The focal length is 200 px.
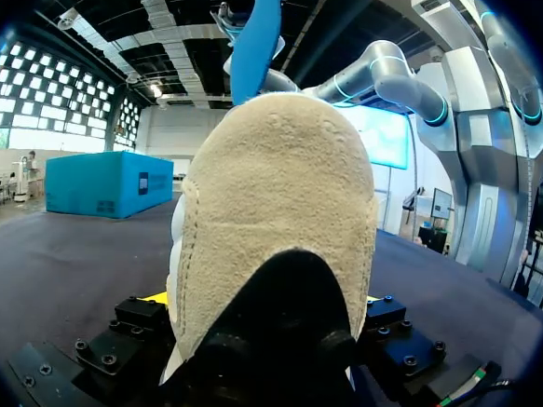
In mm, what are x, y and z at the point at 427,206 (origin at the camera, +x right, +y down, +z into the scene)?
(2267, 3, 2209)

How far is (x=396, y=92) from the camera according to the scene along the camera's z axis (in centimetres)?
38.2

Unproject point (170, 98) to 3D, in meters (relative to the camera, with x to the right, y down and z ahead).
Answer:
(-3.422, -3.728, 5.498)

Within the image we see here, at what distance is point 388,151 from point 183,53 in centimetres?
475.0

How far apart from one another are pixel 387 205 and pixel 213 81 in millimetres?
6092

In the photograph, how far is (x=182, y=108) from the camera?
5.860m

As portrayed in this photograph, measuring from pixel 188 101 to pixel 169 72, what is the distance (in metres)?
1.655

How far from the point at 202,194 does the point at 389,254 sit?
0.335 m

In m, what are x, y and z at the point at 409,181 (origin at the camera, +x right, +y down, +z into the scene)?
(2.262, -0.396, 2.646)

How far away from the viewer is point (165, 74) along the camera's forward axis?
4374 millimetres

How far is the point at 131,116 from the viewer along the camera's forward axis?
5.014 meters

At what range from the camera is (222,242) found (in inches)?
2.00

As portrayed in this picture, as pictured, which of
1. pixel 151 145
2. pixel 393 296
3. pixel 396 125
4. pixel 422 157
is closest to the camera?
pixel 393 296

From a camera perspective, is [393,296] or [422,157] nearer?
[393,296]

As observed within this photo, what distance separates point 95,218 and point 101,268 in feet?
0.791

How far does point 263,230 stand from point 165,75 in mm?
6673

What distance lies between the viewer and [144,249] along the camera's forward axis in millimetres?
206

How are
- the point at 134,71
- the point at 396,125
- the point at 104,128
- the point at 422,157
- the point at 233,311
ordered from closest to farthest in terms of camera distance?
the point at 233,311 < the point at 396,125 < the point at 422,157 < the point at 134,71 < the point at 104,128

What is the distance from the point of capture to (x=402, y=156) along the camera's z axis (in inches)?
68.43

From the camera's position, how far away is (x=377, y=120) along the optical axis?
69.26 inches

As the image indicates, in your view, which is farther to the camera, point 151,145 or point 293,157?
point 151,145

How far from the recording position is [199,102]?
19.509 feet

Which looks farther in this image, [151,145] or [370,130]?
[151,145]
